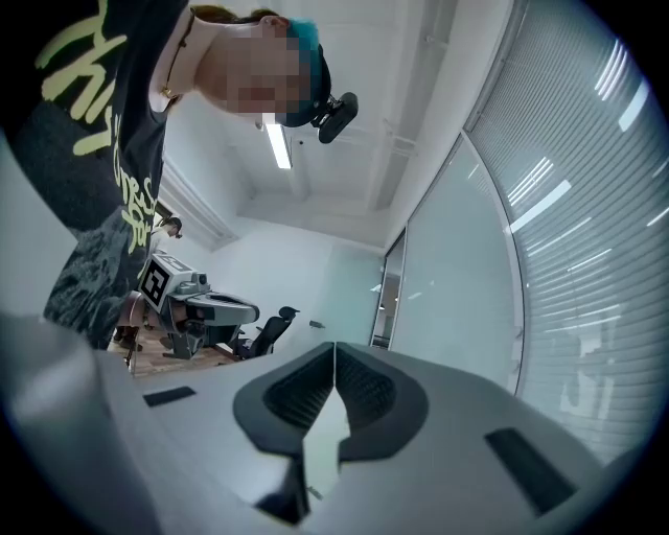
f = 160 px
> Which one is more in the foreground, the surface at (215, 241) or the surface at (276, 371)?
The surface at (276, 371).
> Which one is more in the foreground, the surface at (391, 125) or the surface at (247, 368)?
The surface at (247, 368).
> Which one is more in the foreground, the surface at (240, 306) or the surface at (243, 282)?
The surface at (240, 306).
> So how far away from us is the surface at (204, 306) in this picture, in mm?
143 millimetres from the camera.
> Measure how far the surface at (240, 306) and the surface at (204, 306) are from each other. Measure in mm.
Looks like 43 millimetres.
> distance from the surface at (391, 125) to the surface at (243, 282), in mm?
roughly 3056 millimetres
